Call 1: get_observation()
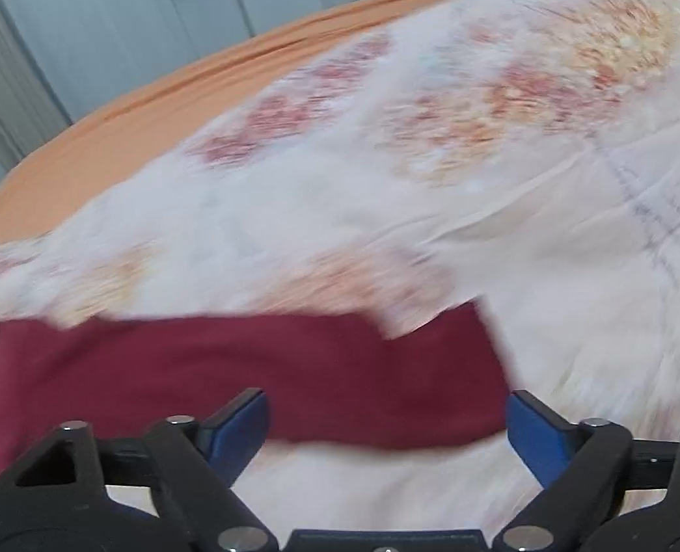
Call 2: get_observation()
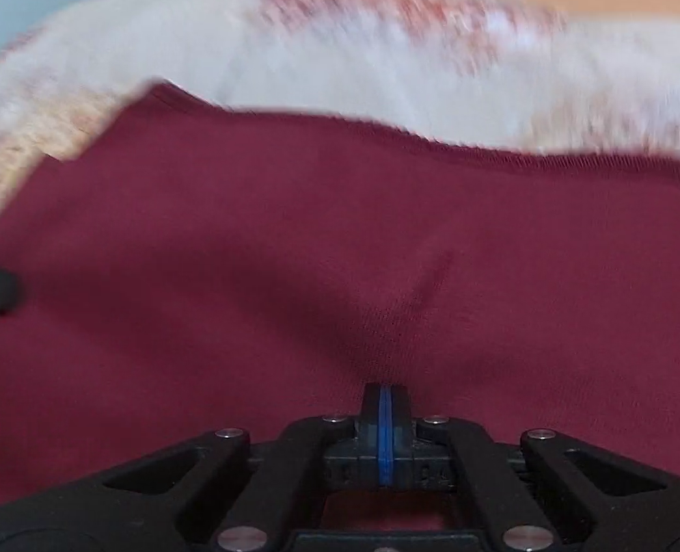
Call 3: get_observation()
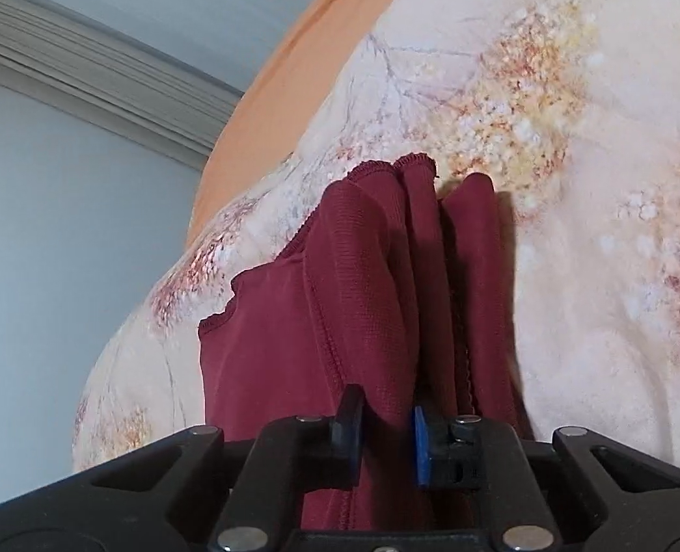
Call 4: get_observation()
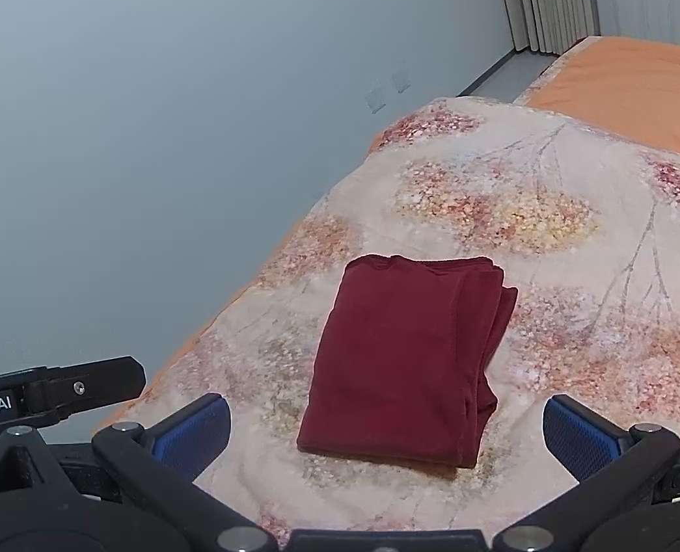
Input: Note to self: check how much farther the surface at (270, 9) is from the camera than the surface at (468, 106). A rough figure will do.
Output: around 651 mm
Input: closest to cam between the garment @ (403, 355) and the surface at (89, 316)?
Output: the garment @ (403, 355)
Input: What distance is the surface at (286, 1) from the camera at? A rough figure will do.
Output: around 1476 mm
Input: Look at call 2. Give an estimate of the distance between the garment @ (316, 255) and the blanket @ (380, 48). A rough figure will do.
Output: around 124 mm
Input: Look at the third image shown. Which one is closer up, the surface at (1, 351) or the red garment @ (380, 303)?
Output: the red garment @ (380, 303)
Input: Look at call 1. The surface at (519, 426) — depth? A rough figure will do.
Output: around 114 mm
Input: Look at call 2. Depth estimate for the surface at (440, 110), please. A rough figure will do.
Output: around 207 mm
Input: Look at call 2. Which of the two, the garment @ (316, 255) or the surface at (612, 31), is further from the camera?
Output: the surface at (612, 31)
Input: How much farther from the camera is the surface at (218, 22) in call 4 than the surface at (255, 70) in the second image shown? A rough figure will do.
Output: 1079 mm
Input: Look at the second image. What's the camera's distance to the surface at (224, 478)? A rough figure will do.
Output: around 78 mm
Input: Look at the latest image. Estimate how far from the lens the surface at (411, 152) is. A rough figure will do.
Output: around 760 mm
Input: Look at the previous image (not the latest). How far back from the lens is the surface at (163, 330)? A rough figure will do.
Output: around 493 mm
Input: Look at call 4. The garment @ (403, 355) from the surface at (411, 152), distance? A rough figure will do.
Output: around 372 mm
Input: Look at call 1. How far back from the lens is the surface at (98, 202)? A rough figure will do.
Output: around 598 mm
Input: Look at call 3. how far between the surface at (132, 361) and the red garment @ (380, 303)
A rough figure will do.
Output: around 513 mm
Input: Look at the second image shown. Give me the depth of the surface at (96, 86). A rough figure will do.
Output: around 312 mm
